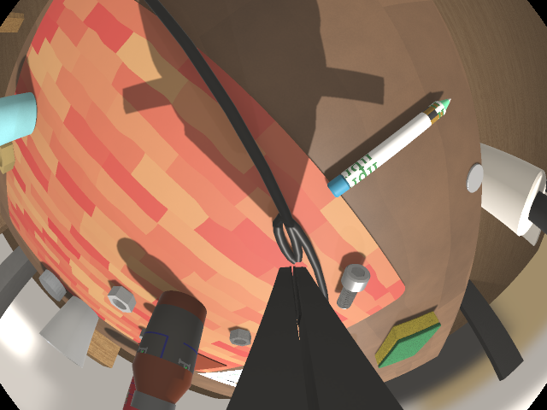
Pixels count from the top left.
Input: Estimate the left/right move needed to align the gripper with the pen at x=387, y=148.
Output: Right by 0.048 m
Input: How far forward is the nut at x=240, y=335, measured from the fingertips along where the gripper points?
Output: 0.020 m
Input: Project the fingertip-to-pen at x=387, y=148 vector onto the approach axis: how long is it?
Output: 0.021 m
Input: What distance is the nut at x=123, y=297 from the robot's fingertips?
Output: 0.166 m
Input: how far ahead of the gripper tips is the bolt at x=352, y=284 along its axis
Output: 0.012 m
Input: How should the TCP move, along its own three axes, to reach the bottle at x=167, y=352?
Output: Left by 0.079 m, down by 0.059 m, back by 0.026 m
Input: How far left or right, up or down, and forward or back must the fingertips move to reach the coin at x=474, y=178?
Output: Right by 0.148 m, up by 0.044 m, forward by 0.029 m
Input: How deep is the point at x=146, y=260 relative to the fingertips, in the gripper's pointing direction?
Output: 0.029 m
